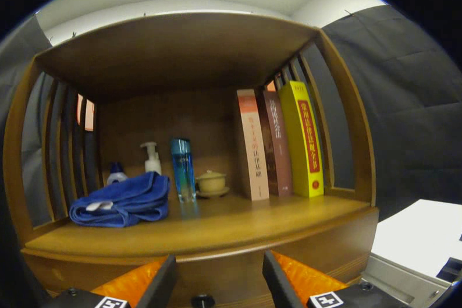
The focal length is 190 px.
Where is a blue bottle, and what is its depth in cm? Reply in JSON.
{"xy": [182, 169], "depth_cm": 47.7}
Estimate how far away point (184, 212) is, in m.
0.355
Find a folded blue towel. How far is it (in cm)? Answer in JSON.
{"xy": [123, 201], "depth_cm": 29.1}
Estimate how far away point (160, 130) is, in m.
0.515
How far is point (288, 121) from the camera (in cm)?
37.0
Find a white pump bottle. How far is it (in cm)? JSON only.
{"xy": [152, 159], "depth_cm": 48.6}
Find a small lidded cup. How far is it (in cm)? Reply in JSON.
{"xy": [211, 183], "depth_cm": 46.2}
